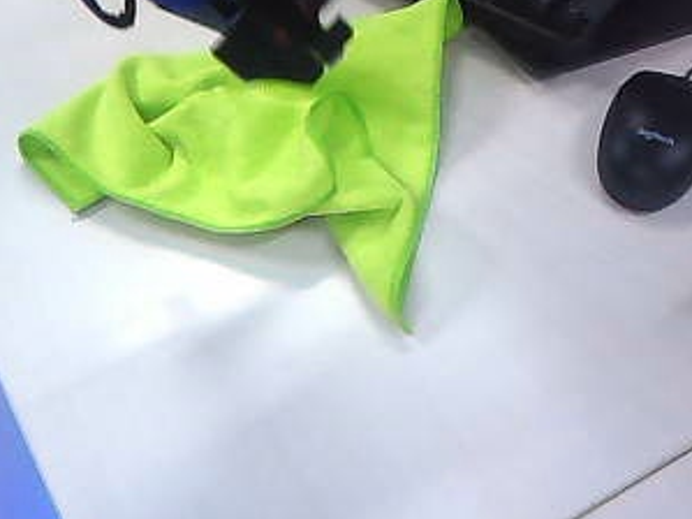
Query: Which of these two is further from the camera: the spot at pixel 40,68, the spot at pixel 642,506?
(1) the spot at pixel 40,68
(2) the spot at pixel 642,506
Result: (1) the spot at pixel 40,68
Query: Looking at this photo, is the spot at pixel 658,156 farther from the camera than the spot at pixel 3,448?
(1) No
(2) Yes
Result: (1) No
Query: Which has more distance from the camera: the spot at pixel 130,68 or the spot at pixel 447,455?
(1) the spot at pixel 447,455
(2) the spot at pixel 130,68
Result: (2) the spot at pixel 130,68
Query: How far into the scene is the spot at pixel 403,418, counting from the camera?
(1) 52.6 centimeters
(2) 30.1 centimeters
(3) 17.2 centimeters
Result: (1) 52.6 centimeters
Query: Estimate the true distance between the spot at pixel 447,455 and the spot at pixel 3,448.
(1) 163.4 centimeters
(2) 95.4 centimeters
Result: (2) 95.4 centimeters
